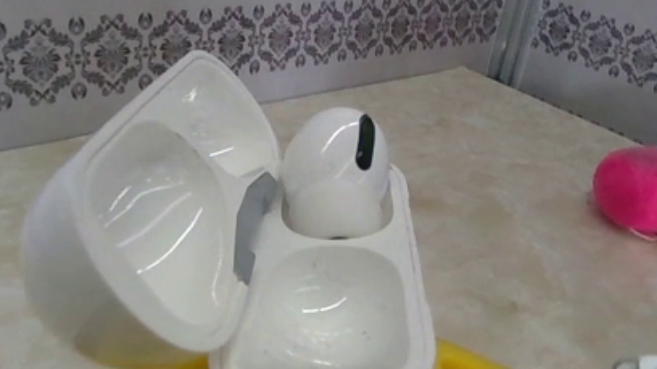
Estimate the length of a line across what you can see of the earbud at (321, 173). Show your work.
True size ≈ 1.5 cm
Edges: (282, 173), (388, 173)
Size in the image = 388 − 282 = 106 px
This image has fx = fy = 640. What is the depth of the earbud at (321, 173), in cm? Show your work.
Distance = focal length × true size / size in the image = 640 × 1.5 / 106 = 9.1 cm
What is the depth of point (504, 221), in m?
0.52
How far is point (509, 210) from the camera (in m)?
0.54
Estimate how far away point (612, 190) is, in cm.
51.9
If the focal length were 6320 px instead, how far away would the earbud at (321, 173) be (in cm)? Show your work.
Distance = focal length × true size / size in the image = 6320 × 1.5 / 106 = 89.4 cm
